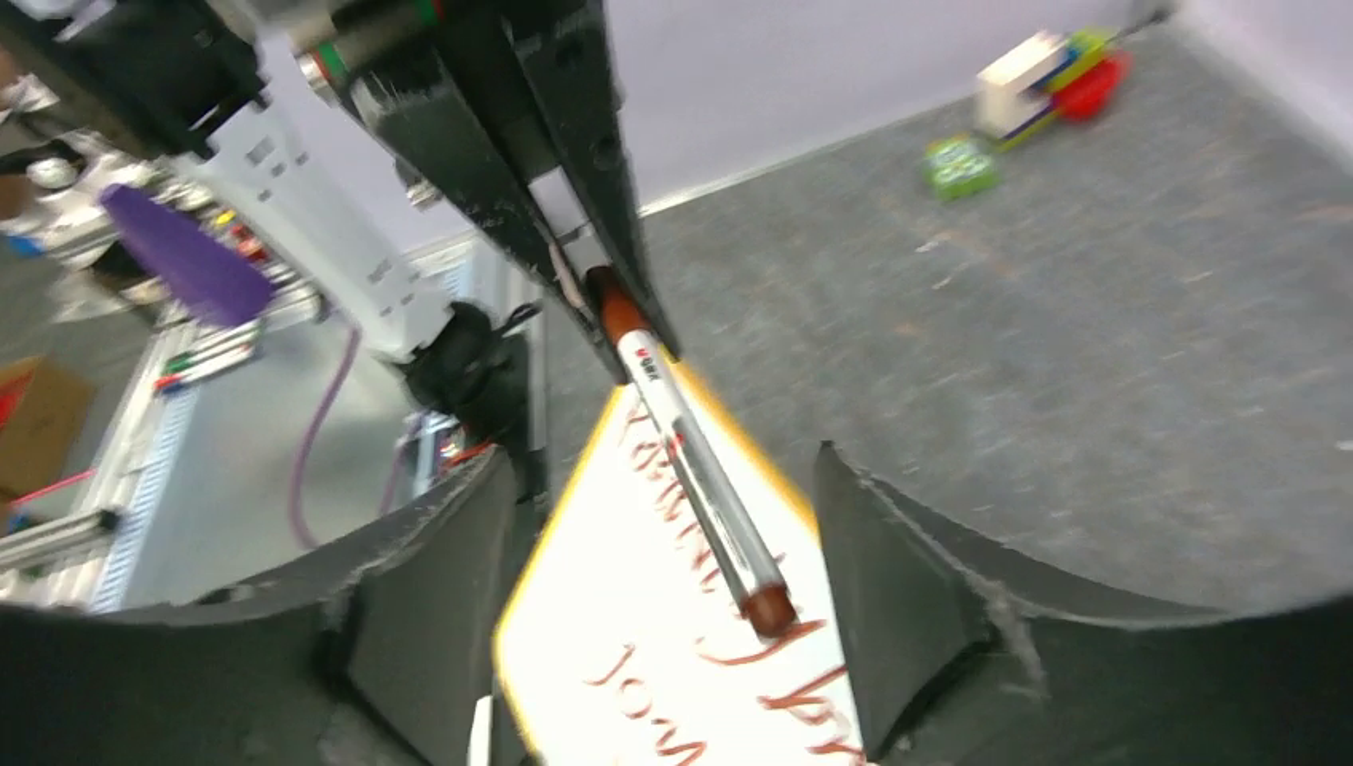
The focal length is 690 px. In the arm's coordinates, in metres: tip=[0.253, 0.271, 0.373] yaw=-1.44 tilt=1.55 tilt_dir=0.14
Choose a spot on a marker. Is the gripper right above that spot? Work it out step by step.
Marker: pixel (749, 567)
Spot straight below the gripper: (690, 507)
Offset right in the image ≈ 0.015 m
Offset up in the image ≈ -0.020 m
Image right, in the arm's axes = (cos(yaw), sin(yaw)) = (cos(-1.44), sin(-1.44)) = (0.130, -0.991)
Image up, in the arm's axes = (-sin(yaw), cos(yaw)) = (0.991, 0.130)
Move = offset right · image right + offset up · image up = 0.015 · (0.130, -0.991) + (-0.020) · (0.991, 0.130) = (-0.018, -0.017) m
Target = tip + move = (0.253, 0.271) + (-0.018, -0.017) = (0.235, 0.254) m
Length of the move = √((-0.018)² + (-0.017)²) = 0.025 m
Lined up (within 0.02 m)? 0.025 ≥ 0.02, so no
